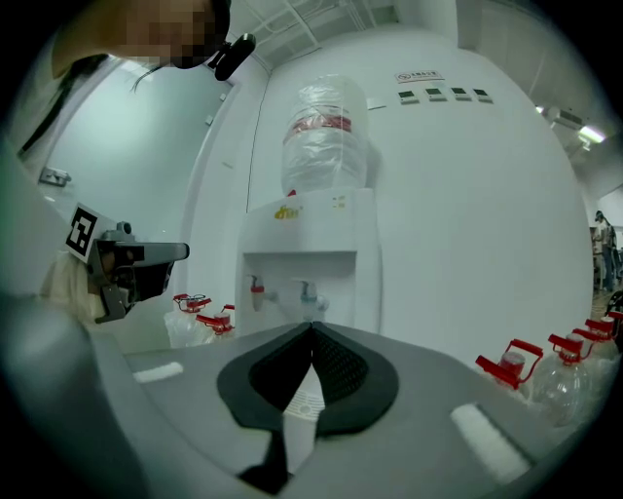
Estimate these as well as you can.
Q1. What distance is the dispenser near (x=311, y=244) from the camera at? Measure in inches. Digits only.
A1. 8.9

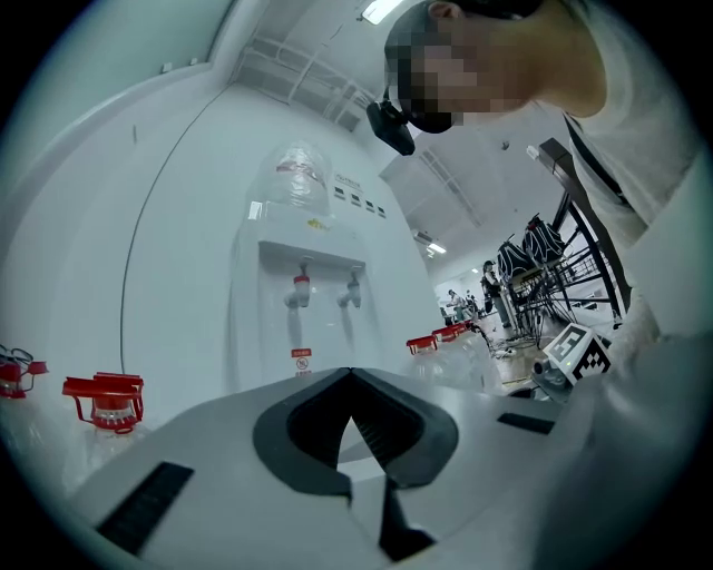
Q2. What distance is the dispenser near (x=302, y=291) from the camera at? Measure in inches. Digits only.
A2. 9.9

